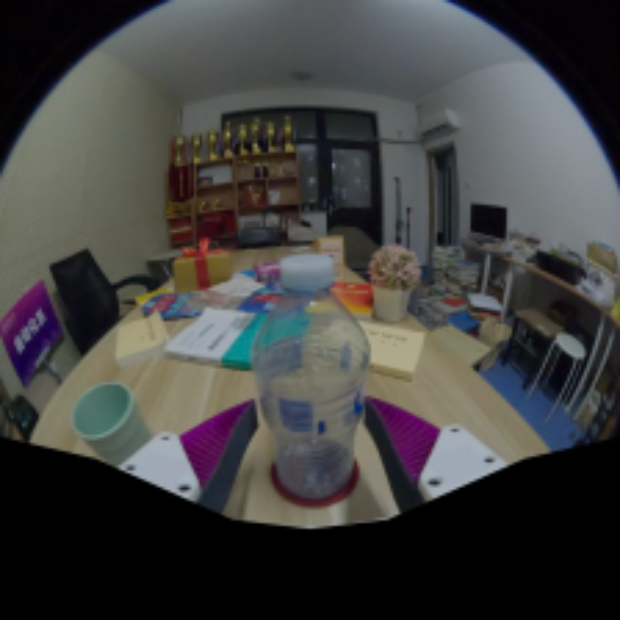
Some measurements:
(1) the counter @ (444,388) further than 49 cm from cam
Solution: no
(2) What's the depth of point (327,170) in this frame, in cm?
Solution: Maybe 304.0 cm.
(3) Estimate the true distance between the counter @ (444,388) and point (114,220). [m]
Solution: Roughly 2.576 m in a straight line.
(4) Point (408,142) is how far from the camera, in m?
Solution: Around 2.891 m.
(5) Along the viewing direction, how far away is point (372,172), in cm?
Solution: About 312.7 cm from the camera.
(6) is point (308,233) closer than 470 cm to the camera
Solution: yes
